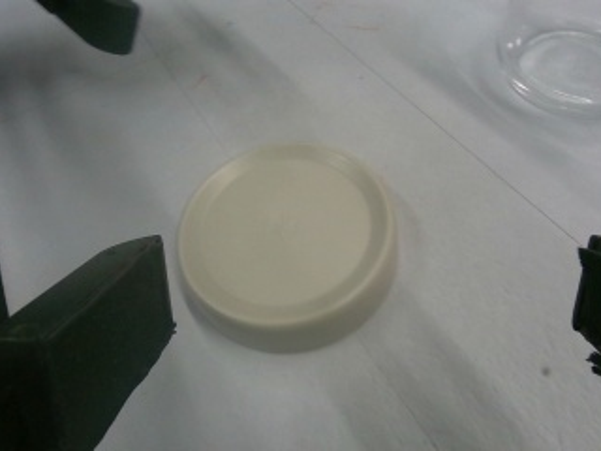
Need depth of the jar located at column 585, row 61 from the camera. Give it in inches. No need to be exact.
9
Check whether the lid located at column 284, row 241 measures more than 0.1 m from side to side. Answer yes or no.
No
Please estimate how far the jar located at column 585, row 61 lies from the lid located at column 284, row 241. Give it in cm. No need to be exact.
19
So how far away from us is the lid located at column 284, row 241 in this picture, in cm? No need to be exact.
15
